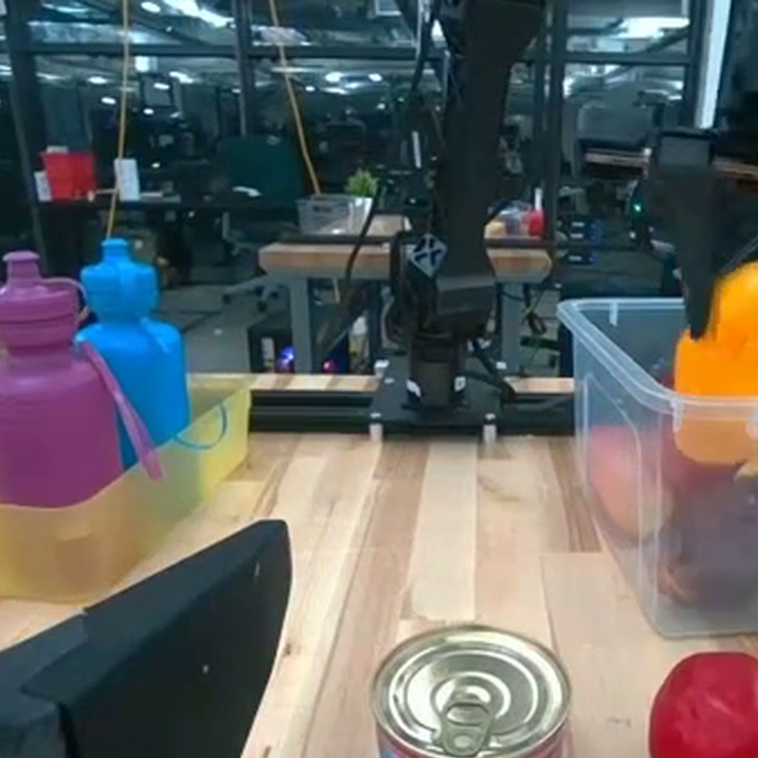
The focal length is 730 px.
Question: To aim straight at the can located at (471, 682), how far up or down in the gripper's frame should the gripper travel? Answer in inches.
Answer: Down: 6 in.

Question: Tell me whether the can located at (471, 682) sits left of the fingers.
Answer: Yes.

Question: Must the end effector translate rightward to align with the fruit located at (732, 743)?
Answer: Yes.

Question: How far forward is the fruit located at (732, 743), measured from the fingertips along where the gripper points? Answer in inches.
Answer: 5 in.

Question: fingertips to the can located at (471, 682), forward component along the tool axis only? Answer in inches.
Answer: 6 in.

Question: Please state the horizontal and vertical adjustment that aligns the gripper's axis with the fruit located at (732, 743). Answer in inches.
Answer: Right: 3 in; down: 6 in.

